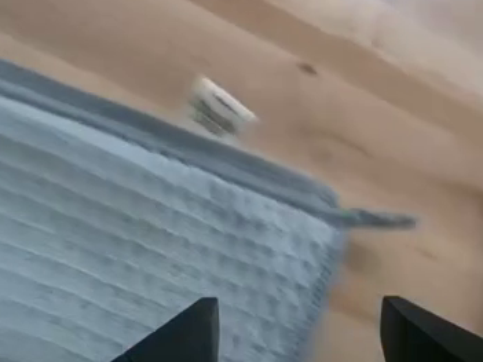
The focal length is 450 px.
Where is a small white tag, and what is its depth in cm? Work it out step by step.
Pixel: (219, 113)
Edges: (191, 93), (241, 129)
Apparent span = √((241 - 191)² + (129 - 93)²) = 62 px
Real span ≈ 2.3 cm
Depth = focal length · real span / apparent span = 450 · 2.3 / 62 = 16.7 cm
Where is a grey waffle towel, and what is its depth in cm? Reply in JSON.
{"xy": [32, 218], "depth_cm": 15.0}
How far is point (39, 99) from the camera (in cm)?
15.5
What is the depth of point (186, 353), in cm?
7.5
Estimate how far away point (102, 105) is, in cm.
16.0
